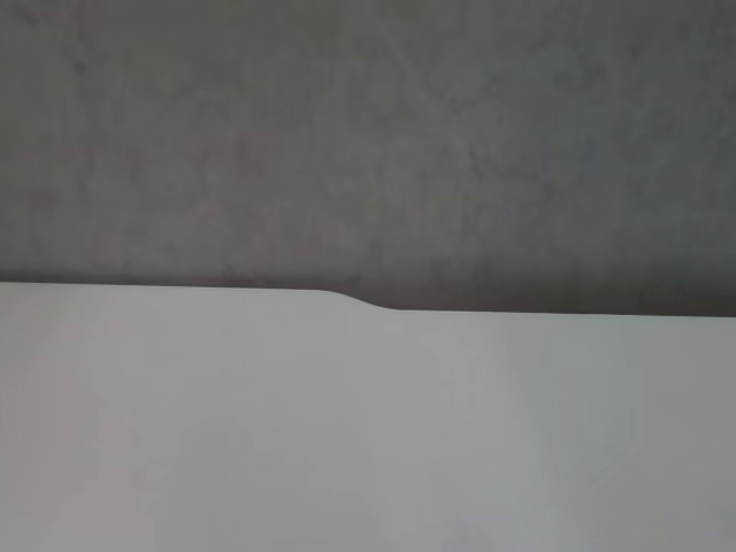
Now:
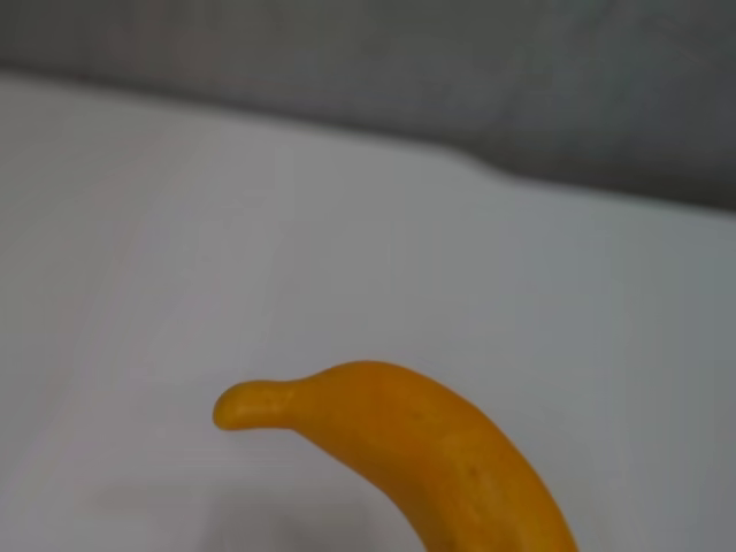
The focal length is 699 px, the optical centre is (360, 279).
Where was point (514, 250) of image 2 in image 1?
[413, 361]
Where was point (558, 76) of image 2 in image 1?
[427, 197]
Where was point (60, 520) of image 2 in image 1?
out of view
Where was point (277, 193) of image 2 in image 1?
[176, 336]
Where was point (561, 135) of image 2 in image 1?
[440, 248]
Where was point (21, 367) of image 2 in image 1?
out of view
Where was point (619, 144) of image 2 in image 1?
[492, 251]
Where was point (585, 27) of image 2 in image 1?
[444, 153]
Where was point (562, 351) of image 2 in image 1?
[470, 454]
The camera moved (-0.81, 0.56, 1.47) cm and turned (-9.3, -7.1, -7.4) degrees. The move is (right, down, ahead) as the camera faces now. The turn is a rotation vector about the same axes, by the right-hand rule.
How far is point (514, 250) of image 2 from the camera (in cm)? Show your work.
Match in image 1: (413, 361)
Lens distortion: small
Without the rotation = (413, 361) rotated by (9.3, 7.1, 7.4) degrees = (497, 260)
Disparity in x = 497 - 514 = -17 px
Pixels from centre = 497 - 360 = 137 px
Depth = (focal length × move right - pixels from centre × move ahead) / disparity = (699 × (-0.81) - 137 × 1.47) / (-17) = (-566.19 - 201.39) / (-17) = -767.58 / (-17) = 45.2 cm
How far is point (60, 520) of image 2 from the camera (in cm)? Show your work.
Match in image 1: out of view, so can't triangulate
Depth ≈ 28.4 cm
